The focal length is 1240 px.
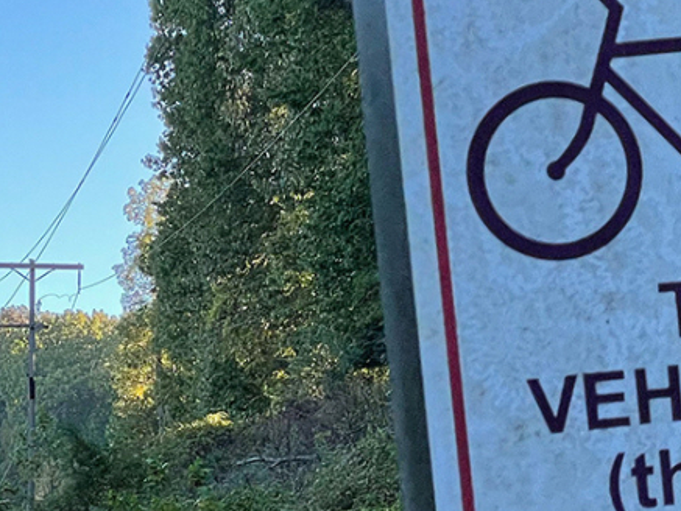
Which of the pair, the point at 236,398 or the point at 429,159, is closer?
the point at 429,159

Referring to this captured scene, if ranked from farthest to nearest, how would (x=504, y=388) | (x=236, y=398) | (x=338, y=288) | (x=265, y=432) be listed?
(x=236, y=398), (x=265, y=432), (x=338, y=288), (x=504, y=388)

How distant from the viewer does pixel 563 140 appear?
144 centimetres

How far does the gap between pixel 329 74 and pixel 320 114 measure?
0.55 metres

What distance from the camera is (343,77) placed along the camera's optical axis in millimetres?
15252

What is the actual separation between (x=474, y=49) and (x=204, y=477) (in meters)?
15.8

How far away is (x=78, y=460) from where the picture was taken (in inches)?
708

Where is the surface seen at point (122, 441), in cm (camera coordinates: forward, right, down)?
(1978, -349, 297)

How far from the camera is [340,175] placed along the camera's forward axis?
595 inches

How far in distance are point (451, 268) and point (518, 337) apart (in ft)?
0.35

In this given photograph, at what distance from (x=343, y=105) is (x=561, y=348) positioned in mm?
14087

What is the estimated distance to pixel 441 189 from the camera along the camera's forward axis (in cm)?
144

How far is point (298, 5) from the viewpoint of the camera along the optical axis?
50.6 ft

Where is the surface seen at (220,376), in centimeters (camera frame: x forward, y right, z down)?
(2281, -221, 221)

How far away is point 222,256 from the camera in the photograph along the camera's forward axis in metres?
21.6

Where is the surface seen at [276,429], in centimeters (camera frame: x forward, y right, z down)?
(1870, -96, 260)

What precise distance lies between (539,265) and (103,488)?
56.3ft

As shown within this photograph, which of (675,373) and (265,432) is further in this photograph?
(265,432)

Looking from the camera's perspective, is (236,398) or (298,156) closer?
(298,156)

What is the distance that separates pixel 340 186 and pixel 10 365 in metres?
67.6

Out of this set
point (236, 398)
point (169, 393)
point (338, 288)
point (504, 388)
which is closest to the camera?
point (504, 388)

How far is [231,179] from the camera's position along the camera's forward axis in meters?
21.4

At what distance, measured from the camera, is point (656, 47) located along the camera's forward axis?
145 cm
